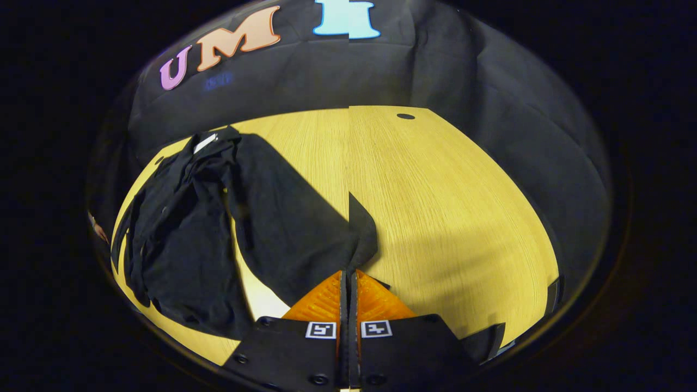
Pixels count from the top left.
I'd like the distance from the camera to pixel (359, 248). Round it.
I'd estimate 0.17 metres.
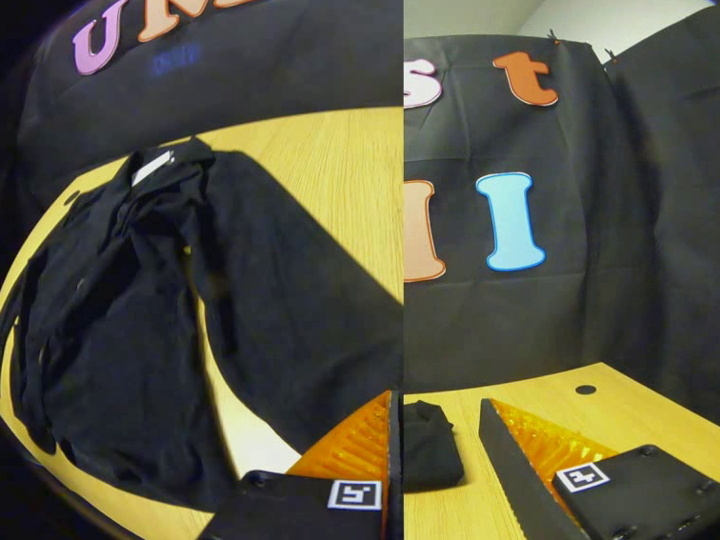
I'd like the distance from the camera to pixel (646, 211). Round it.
I'd estimate 0.64 metres.
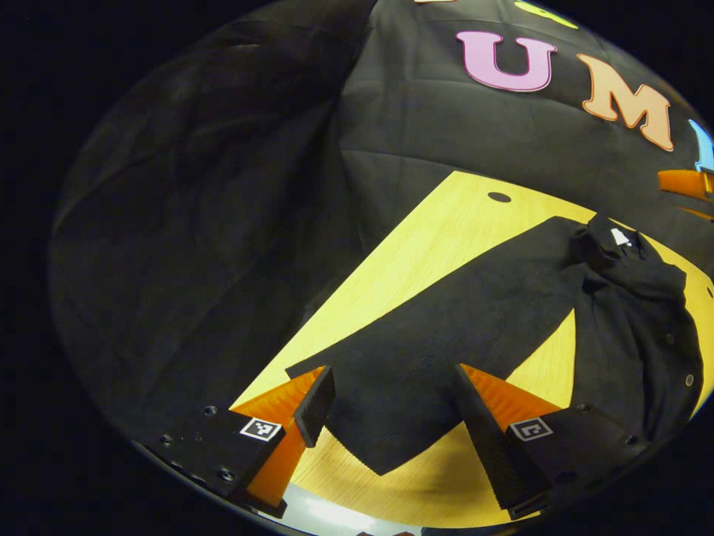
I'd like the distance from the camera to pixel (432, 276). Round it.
I'd estimate 0.23 metres.
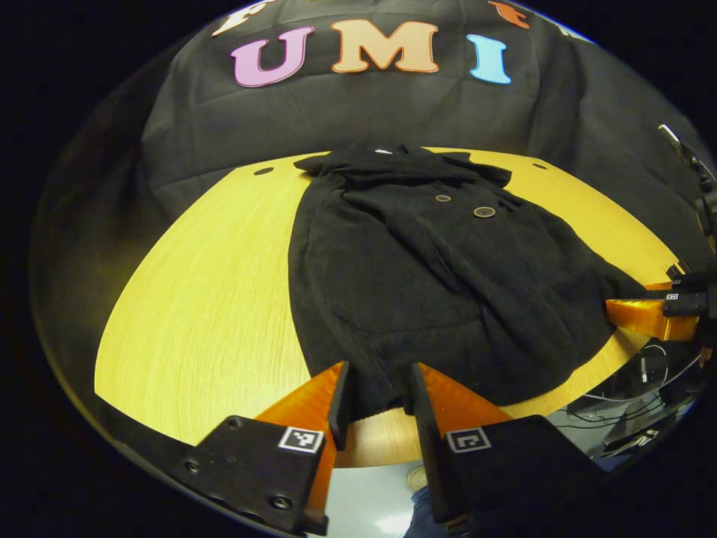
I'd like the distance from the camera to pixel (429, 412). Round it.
I'd estimate 0.08 metres.
